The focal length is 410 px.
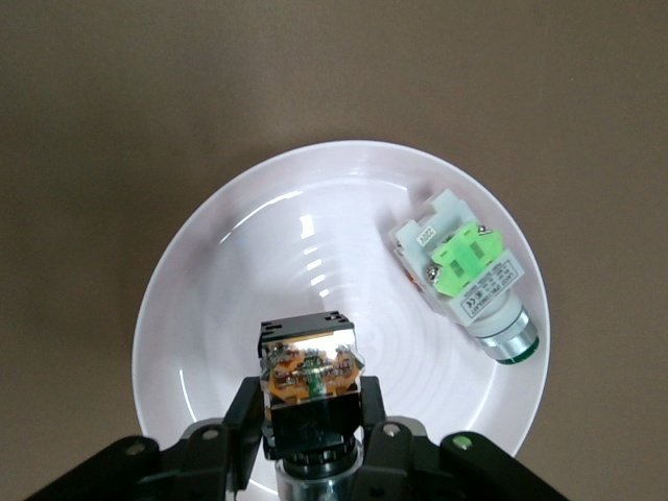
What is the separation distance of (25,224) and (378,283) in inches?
5.82

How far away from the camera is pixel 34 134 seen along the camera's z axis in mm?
156

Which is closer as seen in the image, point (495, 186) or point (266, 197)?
point (266, 197)

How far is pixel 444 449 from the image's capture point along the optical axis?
10.7cm

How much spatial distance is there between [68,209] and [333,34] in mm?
134

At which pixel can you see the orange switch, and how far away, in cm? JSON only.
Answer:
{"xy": [310, 367], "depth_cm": 13.9}

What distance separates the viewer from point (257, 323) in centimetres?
17.9

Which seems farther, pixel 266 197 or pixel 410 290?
pixel 410 290

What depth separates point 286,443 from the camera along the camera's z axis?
0.14 metres

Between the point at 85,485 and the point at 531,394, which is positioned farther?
the point at 531,394

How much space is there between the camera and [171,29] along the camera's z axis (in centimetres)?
16.4

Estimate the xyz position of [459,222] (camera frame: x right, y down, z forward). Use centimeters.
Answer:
(5.4, -1.3, 17.5)

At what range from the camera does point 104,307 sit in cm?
16.6

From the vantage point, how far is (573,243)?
21.5 cm

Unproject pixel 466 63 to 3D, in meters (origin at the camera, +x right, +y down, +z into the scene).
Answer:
(0.063, -0.091, 0.194)

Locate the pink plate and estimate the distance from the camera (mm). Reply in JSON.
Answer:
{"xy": [314, 223], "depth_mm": 181}

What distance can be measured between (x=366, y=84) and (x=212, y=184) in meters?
0.08

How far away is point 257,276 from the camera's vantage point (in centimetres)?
17.7

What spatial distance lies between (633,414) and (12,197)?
0.33 meters
